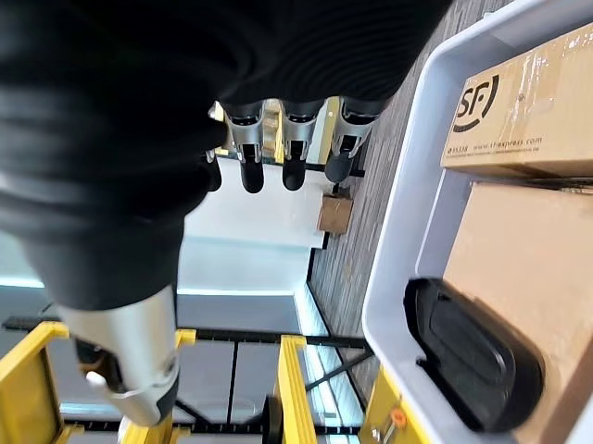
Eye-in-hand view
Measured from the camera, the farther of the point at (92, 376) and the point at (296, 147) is the point at (296, 147).
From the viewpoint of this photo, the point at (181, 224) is 66 millimetres away.
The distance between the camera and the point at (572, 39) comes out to 251 millimetres.
